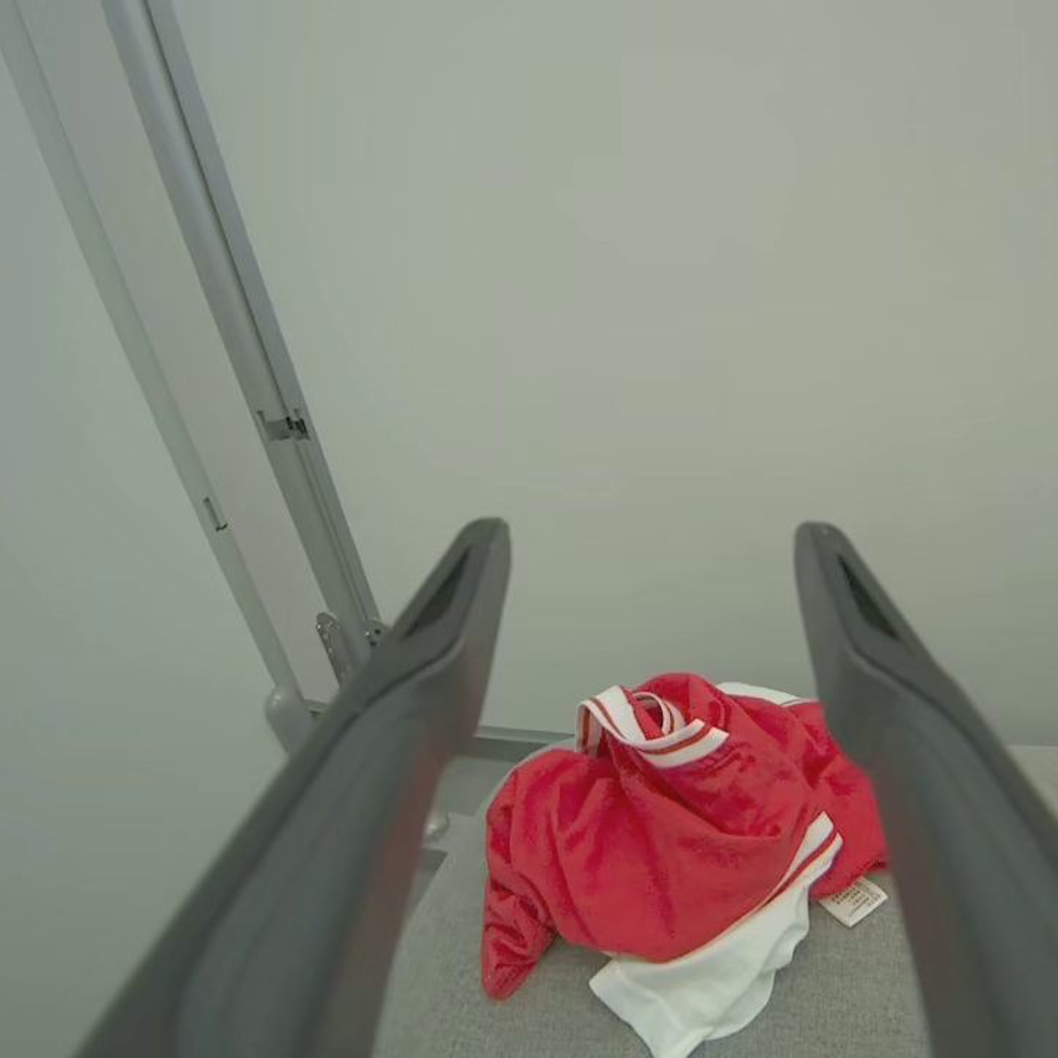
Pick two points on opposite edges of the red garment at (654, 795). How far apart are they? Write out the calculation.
Actual size ≈ 12.1 cm
Edges: (630, 693), (692, 950)
Size in the image = √((692 - 630)² + (950 - 693)²) = 264 px
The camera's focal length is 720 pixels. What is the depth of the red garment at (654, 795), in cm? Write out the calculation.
Distance = focal length × actual size / size in the image = 720 × 12.1 / 264 = 33.0 cm
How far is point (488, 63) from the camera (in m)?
0.553
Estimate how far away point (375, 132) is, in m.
0.600
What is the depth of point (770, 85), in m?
0.512
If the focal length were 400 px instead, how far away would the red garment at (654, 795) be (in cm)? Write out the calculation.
Distance = focal length × actual size / size in the image = 400 × 12.1 / 264 = 18.3 cm
